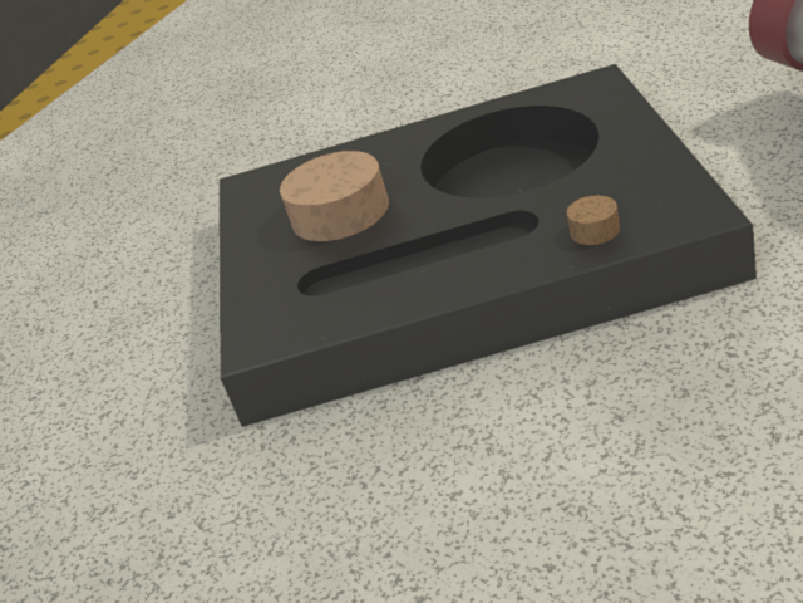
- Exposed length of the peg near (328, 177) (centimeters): 1.2
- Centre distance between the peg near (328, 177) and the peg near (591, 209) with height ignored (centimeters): 7.7
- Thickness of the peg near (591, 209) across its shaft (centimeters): 1.2
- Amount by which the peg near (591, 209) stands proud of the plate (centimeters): 0.7
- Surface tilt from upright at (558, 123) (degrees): 0
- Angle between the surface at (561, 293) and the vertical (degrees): 0
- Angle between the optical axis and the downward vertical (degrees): 56
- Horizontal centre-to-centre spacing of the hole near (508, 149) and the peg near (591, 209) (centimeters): 5.5
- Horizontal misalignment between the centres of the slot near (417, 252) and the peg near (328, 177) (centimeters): 3.7
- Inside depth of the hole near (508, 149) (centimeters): 1.2
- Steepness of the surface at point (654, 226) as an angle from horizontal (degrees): 0
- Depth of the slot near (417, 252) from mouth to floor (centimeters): 0.4
